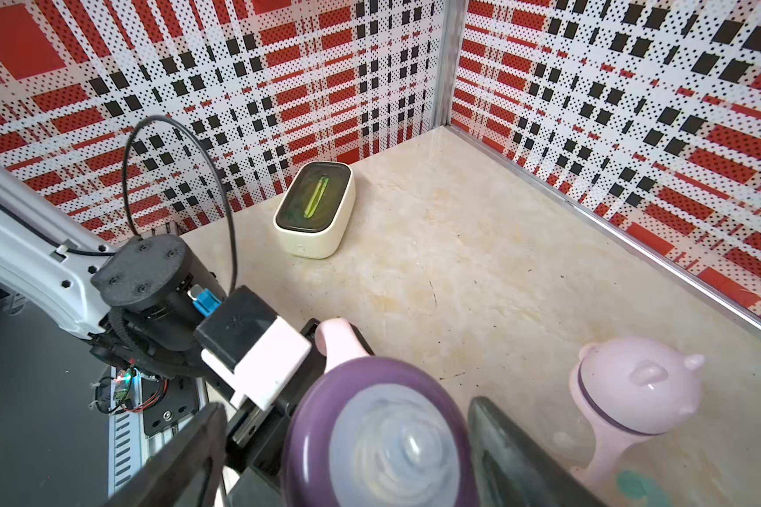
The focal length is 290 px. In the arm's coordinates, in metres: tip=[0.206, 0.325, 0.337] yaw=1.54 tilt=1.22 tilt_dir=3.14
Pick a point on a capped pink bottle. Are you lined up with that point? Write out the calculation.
Capped pink bottle: pixel (638, 391)
Going straight down, the gripper lands at: (345, 426)
Error right in the image ≈ 0.215 m
Error up in the image ≈ 0.058 m
Image right, in the arm's axes = (cos(yaw), sin(yaw)) = (cos(1.54), sin(1.54)) = (0.031, 1.000)
Image up, in the arm's axes = (-sin(yaw), cos(yaw)) = (-1.000, 0.031)
Move = error right × image right + error up × image up = 0.215 × (0.031, 1.000) + 0.058 × (-1.000, 0.031) = (-0.051, 0.217) m
New position = tip + move = (0.206, 0.325) + (-0.051, 0.217) = (0.155, 0.542) m
Length of the move = √((-0.051)² + 0.217²) = 0.223 m
Lined up (within 0.02 m)? 0.223 ≥ 0.02, so no
